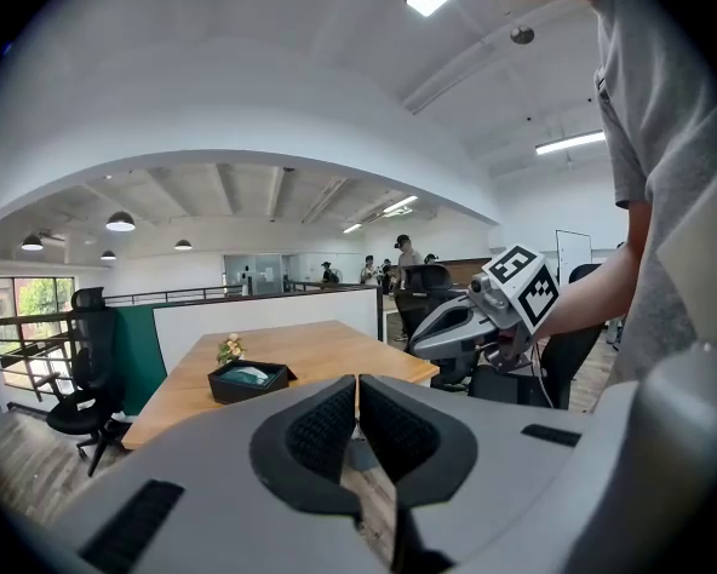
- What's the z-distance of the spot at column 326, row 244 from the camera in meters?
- 5.61 m
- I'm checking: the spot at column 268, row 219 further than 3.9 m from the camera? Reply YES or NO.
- YES
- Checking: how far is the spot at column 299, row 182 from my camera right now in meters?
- 4.03 m
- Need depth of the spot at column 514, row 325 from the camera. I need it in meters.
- 0.16 m
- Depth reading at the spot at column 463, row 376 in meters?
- 1.08 m
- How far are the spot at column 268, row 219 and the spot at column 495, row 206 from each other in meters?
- 6.19 m
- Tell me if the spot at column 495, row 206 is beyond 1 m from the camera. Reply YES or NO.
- YES
